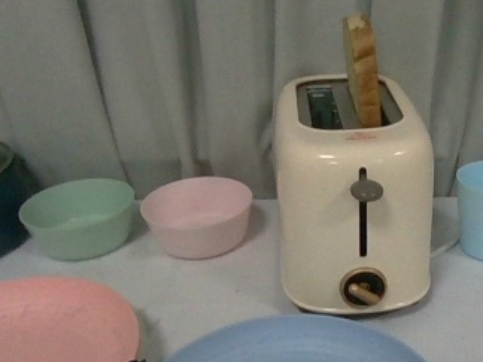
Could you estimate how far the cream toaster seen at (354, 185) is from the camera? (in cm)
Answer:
44.2 cm.
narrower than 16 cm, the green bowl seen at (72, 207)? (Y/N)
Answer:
Y.
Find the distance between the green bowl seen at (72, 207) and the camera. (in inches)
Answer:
26.3 in.
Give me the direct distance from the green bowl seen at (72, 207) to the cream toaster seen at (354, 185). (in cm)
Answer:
37.9 cm.
